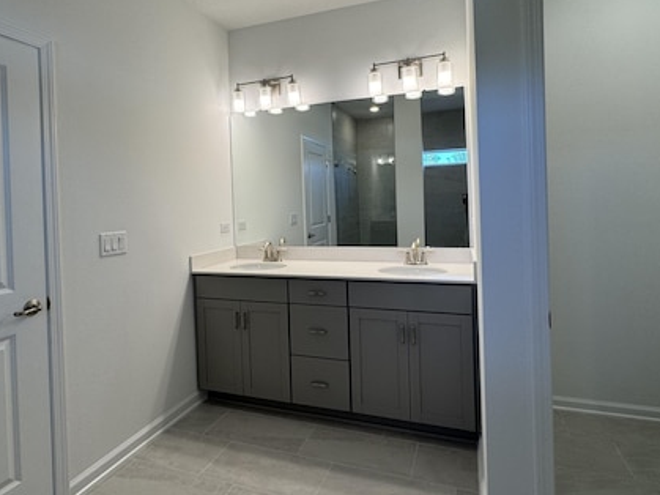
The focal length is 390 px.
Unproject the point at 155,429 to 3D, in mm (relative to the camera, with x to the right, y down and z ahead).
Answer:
(-991, 1008, 2314)

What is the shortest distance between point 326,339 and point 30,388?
4.58ft

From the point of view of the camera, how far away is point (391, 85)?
260 cm

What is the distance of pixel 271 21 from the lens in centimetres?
272

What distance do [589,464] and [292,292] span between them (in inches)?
66.3

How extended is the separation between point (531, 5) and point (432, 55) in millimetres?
1422

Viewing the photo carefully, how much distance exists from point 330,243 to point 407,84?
1.22m

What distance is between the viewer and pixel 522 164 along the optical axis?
3.89 ft

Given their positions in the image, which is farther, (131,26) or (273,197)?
(273,197)

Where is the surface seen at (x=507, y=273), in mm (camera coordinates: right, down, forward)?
(550, 72, 1253)

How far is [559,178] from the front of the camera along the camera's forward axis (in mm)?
2367

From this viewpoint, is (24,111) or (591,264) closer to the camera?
(24,111)

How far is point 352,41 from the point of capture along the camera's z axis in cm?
261

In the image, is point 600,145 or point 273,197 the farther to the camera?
point 273,197

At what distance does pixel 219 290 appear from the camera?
2.55 meters

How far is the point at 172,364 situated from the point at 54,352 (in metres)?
0.83

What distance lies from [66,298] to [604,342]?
113 inches

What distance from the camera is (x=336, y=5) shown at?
2.54 m

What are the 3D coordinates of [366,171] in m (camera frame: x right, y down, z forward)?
(0.25, -0.56, 2.75)

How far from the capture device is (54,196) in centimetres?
161

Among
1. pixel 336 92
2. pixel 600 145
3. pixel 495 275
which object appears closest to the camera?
pixel 495 275

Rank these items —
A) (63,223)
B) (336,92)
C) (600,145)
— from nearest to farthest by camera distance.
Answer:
(63,223)
(600,145)
(336,92)

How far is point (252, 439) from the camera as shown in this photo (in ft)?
7.52
